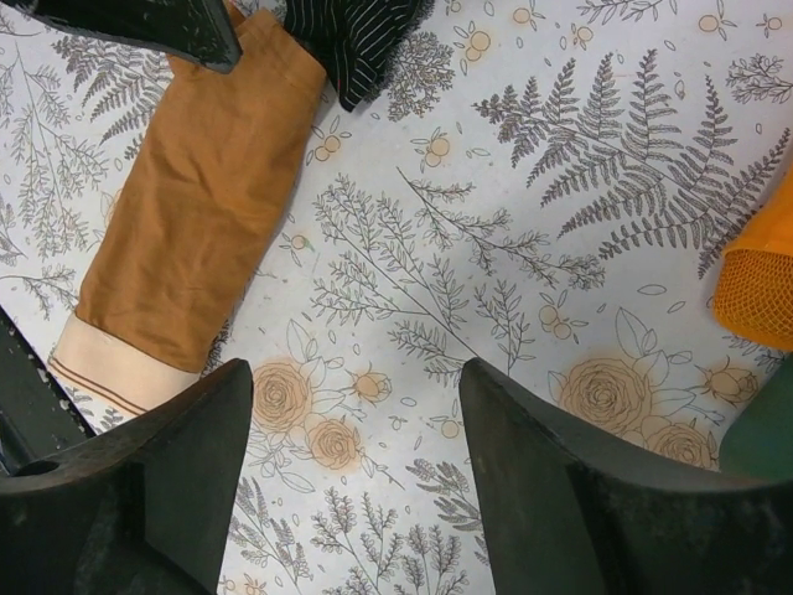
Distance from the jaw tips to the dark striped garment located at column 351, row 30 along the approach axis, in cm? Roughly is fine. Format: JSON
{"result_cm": 21}
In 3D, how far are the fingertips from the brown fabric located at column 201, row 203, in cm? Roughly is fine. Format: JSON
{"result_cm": 18}
